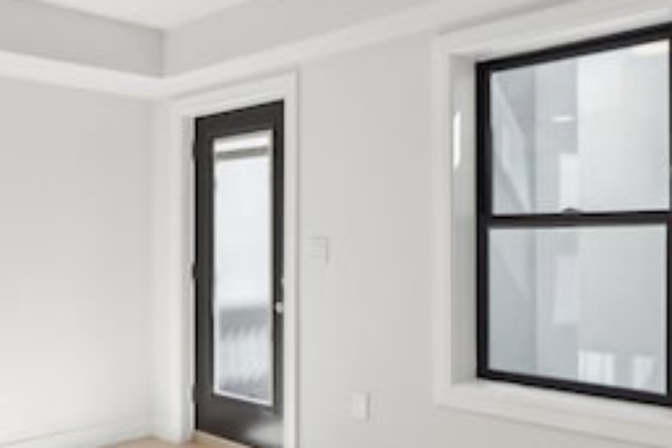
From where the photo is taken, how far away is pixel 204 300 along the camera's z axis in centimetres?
490

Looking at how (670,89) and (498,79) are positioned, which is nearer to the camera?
(670,89)

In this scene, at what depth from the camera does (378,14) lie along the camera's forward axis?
351cm

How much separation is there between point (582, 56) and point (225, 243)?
246 cm

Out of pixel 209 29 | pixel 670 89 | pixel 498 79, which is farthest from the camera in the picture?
pixel 209 29

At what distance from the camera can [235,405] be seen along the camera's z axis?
15.2ft

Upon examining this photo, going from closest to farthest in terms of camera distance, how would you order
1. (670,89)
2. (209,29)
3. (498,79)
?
1. (670,89)
2. (498,79)
3. (209,29)

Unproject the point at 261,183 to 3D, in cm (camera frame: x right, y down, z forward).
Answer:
(-47, -24, 457)

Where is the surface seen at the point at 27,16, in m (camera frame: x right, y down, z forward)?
(-1.65, -1.10, 3.94)

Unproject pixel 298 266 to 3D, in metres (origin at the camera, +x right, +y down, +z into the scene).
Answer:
(-0.22, 0.24, 4.11)

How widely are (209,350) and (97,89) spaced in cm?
183

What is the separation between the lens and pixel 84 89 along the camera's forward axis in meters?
4.68

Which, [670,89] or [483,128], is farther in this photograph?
[483,128]

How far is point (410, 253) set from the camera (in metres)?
3.62

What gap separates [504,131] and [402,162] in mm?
490

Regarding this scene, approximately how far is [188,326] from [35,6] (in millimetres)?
2166

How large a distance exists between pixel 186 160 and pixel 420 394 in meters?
2.32

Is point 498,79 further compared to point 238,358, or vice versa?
point 238,358

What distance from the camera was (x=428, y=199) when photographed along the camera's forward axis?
11.7 ft

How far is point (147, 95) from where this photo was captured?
492cm

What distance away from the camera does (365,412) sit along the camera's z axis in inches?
148

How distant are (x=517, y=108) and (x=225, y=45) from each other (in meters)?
1.64

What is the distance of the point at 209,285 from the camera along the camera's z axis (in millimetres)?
4880
